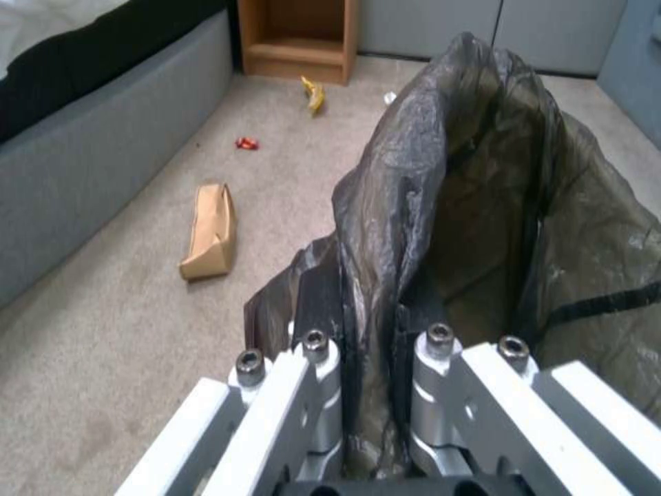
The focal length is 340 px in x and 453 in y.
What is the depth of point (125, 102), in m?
0.721
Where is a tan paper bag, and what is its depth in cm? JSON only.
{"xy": [214, 222], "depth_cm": 66.2}
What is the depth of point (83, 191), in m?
0.662
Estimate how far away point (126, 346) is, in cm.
54.3
